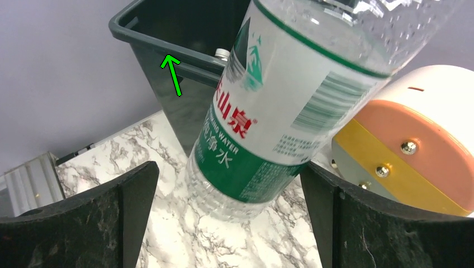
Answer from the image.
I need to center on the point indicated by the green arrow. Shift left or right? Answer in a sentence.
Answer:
The point indicated by the green arrow lies to the gripper's left.
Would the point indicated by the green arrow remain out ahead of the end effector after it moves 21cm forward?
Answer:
no
